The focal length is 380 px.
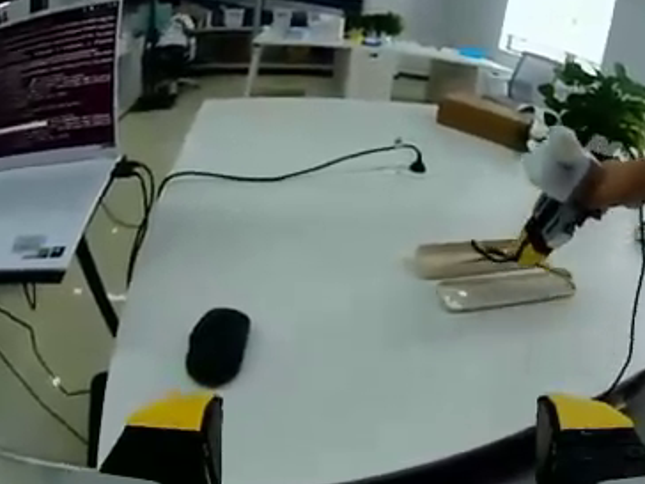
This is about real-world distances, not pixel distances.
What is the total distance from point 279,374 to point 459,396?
0.195 meters

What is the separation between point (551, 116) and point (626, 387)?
87.9cm

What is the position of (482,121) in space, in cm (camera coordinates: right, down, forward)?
(48.6, -37.6, 104.4)

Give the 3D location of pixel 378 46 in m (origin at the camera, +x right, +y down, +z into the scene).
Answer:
(0.431, -1.710, 2.966)

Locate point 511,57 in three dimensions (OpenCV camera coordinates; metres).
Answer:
(2.188, -2.248, 3.716)

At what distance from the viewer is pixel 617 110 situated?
82.2 cm

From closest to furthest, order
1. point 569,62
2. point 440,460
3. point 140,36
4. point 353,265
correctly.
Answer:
point 440,460 → point 353,265 → point 569,62 → point 140,36

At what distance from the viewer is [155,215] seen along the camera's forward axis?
2.017ft

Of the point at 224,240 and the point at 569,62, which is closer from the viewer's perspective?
the point at 224,240

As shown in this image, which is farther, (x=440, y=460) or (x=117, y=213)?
(x=117, y=213)

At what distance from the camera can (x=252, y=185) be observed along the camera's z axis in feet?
2.347

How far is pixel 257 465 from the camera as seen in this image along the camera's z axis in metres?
0.300

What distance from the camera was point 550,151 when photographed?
0.340m

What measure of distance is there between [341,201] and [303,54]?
4978 millimetres

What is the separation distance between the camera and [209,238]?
22.58 inches

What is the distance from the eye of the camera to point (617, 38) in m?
2.096

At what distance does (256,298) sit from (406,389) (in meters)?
0.218

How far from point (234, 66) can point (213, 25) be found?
793 millimetres

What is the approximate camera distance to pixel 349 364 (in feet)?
1.314

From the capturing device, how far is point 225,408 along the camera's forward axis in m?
0.348

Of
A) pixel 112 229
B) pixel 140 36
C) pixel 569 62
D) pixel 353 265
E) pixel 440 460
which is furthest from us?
pixel 140 36

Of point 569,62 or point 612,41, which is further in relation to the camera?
point 612,41

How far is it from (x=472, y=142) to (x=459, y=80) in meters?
2.927
